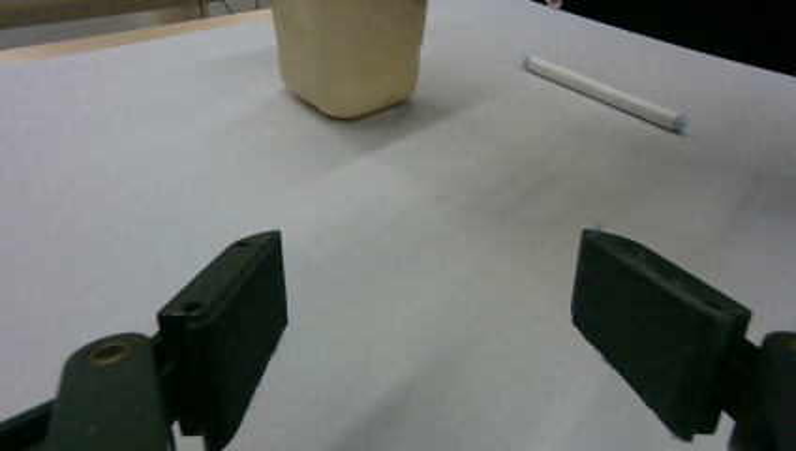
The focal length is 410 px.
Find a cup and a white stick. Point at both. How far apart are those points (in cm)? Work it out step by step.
Cup: pixel (348, 51), depth ≈ 24.2 cm
White stick: pixel (605, 91), depth ≈ 34.0 cm
Offset in the image plane ≈ 20.4 cm
Depth offset = 34.0 − 24.2 = 9.8 cm
Distance = √(offset in the image plane² + depth offset²) = √(20.4² + 9.8²) = 22.6 cm
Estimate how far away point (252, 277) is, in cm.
8.0
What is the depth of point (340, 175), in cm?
24.1
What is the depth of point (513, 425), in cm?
14.3
